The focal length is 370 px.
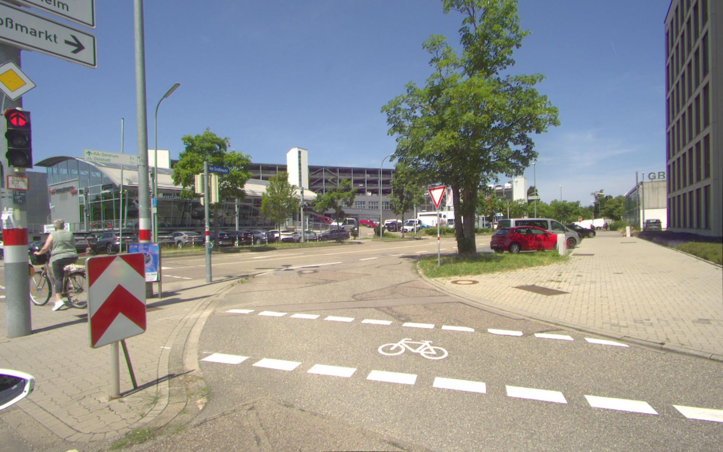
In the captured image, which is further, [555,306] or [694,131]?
[694,131]

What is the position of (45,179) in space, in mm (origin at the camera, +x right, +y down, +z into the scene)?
(-52117, -8480, 60902)

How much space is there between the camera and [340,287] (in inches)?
391

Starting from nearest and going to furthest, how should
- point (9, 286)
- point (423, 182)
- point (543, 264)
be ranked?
point (9, 286) → point (543, 264) → point (423, 182)

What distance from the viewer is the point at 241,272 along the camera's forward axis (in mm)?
13716

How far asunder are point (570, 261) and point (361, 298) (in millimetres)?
10344

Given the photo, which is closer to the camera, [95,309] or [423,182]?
[95,309]

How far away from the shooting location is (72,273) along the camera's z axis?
7225mm

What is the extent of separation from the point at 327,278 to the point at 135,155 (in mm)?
6304

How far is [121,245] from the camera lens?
961 inches

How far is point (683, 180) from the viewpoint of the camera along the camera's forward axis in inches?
1348

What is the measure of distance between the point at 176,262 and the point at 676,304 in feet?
61.4

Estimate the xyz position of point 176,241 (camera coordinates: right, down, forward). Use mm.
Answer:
(-14741, 652, 29319)

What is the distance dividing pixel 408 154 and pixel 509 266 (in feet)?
25.7

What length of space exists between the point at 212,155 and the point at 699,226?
37484 millimetres

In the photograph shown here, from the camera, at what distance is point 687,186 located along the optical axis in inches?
1342

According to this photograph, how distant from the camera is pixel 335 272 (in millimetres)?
13315

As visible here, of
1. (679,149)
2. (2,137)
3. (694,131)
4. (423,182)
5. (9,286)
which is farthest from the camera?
(679,149)

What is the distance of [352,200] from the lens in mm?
35537

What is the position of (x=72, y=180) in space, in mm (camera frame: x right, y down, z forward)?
(-37959, -6609, 48504)

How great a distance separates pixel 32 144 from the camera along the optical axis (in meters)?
5.41

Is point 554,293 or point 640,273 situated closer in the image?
point 554,293

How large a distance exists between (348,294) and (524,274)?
6.10 m
